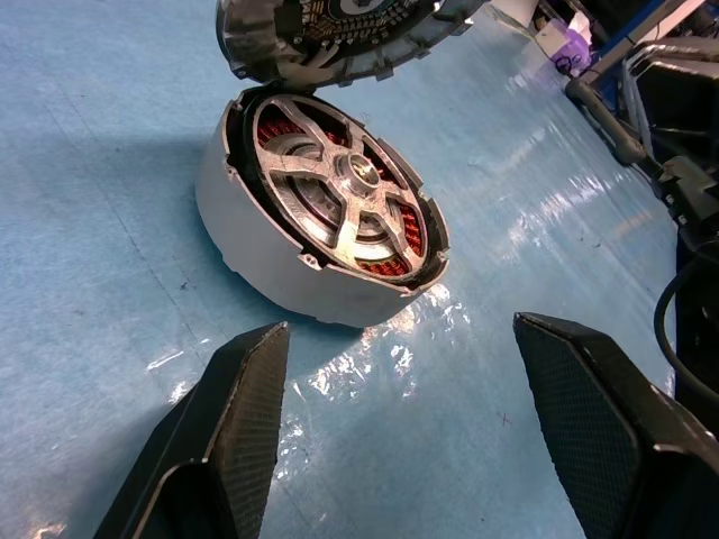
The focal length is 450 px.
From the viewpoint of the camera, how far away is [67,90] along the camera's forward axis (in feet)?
0.472

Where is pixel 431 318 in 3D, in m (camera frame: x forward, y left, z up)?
(0.193, -0.032, -0.019)

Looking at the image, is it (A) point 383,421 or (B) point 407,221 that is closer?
(A) point 383,421

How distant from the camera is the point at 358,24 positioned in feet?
0.471

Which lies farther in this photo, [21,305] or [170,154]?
[170,154]

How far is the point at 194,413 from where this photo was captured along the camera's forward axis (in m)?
0.069

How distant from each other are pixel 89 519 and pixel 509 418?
15.4 centimetres

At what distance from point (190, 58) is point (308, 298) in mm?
130

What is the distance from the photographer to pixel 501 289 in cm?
24.5

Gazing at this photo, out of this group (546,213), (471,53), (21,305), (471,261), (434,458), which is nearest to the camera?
(21,305)

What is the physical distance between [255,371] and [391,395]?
80 mm

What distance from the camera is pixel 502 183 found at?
0.326 m

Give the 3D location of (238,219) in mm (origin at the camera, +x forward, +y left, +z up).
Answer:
(123, 33, 15)

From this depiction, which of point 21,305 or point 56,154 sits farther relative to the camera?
point 56,154

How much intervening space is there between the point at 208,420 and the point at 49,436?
4.9cm

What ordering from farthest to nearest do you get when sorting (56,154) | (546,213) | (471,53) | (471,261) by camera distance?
(471,53) → (546,213) → (471,261) → (56,154)

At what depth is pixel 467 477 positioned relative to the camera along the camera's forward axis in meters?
0.154

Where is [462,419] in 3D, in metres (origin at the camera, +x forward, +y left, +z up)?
(0.169, -0.039, -0.055)

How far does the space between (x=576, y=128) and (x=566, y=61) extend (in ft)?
0.861

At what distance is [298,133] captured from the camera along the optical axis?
0.150 meters

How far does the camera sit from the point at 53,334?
103mm

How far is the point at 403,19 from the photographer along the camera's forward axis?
0.148m

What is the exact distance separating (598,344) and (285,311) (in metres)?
0.098
